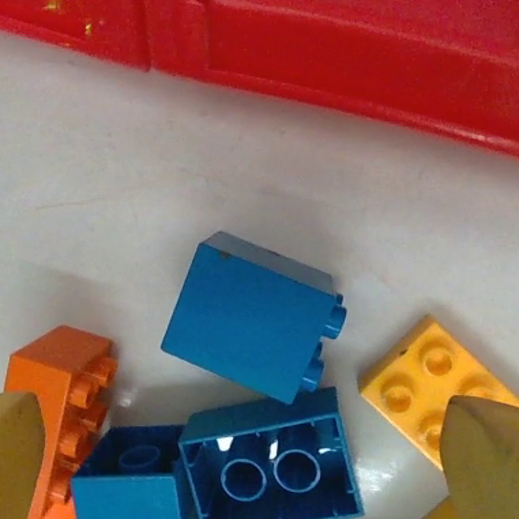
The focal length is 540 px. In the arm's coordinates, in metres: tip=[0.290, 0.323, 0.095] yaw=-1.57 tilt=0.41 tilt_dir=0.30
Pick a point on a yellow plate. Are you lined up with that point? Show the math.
Yellow plate: at (436, 386)
Going straight down, the gripper lands at: (265, 345)
Offset right in the image ≈ 0.049 m
Offset up in the image ≈ -0.016 m
Image right, in the arm's axes = (cos(yaw), sin(yaw)) = (cos(-1.57), sin(-1.57)) = (0.001, -1.000)
Image up, in the arm's axes = (-sin(yaw), cos(yaw)) = (1.000, 0.001)
Move = offset right × image right + offset up × image up = 0.049 × (0.001, -1.000) + (-0.016) × (1.000, 0.001) = (-0.016, -0.049) m
New position = tip + move = (0.290, 0.323) + (-0.016, -0.049) = (0.274, 0.274) m
Distance to move = √((-0.016)² + (-0.049)²) = 0.052 m
Lined up (within 0.02 m)? 0.052 ≥ 0.02, so no
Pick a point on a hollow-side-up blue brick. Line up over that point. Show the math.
Hollow-side-up blue brick: at (273, 477)
Going straight down, the gripper lands at: (265, 345)
Offset right in the image ≈ 0.002 m
Offset up in the image ≈ -0.046 m
Image right, in the arm's axes = (cos(yaw), sin(yaw)) = (cos(-1.57), sin(-1.57)) = (0.001, -1.000)
Image up, in the arm's axes = (-sin(yaw), cos(yaw)) = (1.000, 0.001)
Move = offset right × image right + offset up × image up = 0.002 × (0.001, -1.000) + (-0.046) × (1.000, 0.001) = (-0.046, -0.002) m
New position = tip + move = (0.290, 0.323) + (-0.046, -0.002) = (0.244, 0.321) m
Distance to move = √((-0.046)² + (-0.002)²) = 0.046 m
Lined up before the move (within 0.02 m)? 0.046 ≥ 0.02, so no
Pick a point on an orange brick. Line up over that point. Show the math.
Orange brick: at (63, 409)
Going straight down, the gripper lands at: (265, 345)
Offset right in the image ≈ -0.057 m
Offset up in the image ≈ -0.021 m
Image right, in the arm's axes = (cos(yaw), sin(yaw)) = (cos(-1.57), sin(-1.57)) = (0.001, -1.000)
Image up, in the arm's axes = (-sin(yaw), cos(yaw)) = (1.000, 0.001)
Move = offset right × image right + offset up × image up = -0.057 × (0.001, -1.000) + (-0.021) × (1.000, 0.001) = (-0.021, 0.057) m
New position = tip + move = (0.290, 0.323) + (-0.021, 0.057) = (0.269, 0.380) m
Distance to move = √((-0.021)² + 0.057²) = 0.061 m
Lined up before the move (within 0.02 m)? 0.061 ≥ 0.02, so no
